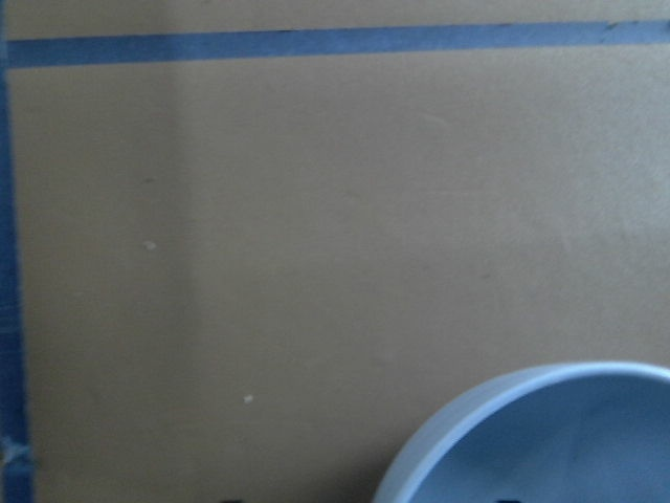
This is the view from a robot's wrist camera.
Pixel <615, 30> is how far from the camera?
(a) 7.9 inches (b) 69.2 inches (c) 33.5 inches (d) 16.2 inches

(a) 7.9 inches

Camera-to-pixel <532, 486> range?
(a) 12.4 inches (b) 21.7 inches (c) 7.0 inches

(c) 7.0 inches

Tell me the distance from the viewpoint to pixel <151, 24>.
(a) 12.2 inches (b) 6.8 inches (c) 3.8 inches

(b) 6.8 inches

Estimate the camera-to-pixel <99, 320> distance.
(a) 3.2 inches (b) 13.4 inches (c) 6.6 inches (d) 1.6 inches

(c) 6.6 inches

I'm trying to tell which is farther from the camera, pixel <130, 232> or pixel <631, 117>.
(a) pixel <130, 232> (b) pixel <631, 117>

(b) pixel <631, 117>

